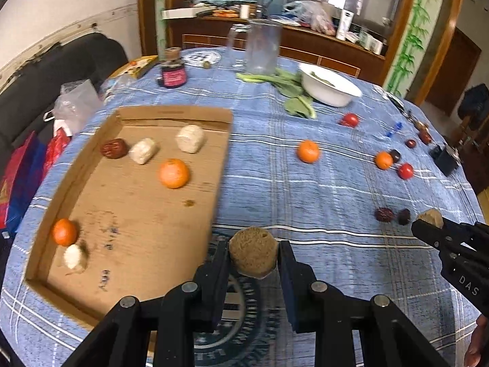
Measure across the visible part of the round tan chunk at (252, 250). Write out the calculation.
Real span ~ 2.9 cm
Endpoints: (250, 277), (255, 226)
Span in the image = sqrt((255 - 250)**2 + (277 - 226)**2) = 51 px
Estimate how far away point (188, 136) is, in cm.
25.2
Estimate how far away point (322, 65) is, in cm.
82.6
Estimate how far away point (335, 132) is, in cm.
34.5
